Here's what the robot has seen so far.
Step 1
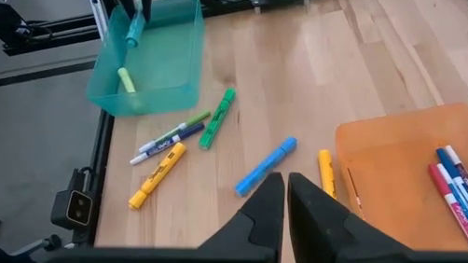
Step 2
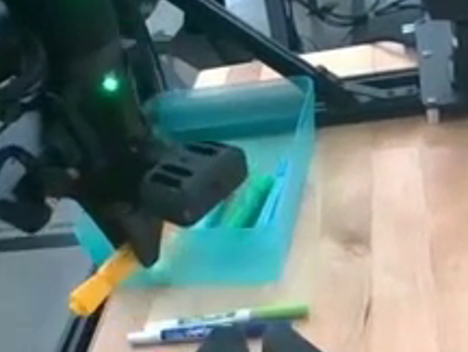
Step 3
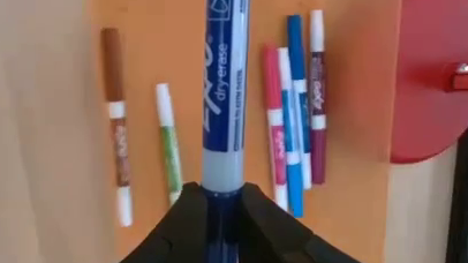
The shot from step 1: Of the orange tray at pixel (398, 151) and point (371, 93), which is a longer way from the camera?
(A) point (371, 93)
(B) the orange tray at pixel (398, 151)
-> (A) point (371, 93)
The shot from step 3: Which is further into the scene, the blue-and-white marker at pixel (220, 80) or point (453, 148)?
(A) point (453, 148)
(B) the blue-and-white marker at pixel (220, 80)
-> (A) point (453, 148)
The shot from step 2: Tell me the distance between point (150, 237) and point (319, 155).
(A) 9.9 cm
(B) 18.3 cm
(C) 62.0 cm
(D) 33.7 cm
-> (D) 33.7 cm
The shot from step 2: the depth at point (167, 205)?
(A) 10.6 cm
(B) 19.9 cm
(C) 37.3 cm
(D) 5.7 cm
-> (C) 37.3 cm
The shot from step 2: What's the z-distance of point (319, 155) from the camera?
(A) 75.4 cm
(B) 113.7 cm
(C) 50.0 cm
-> (A) 75.4 cm
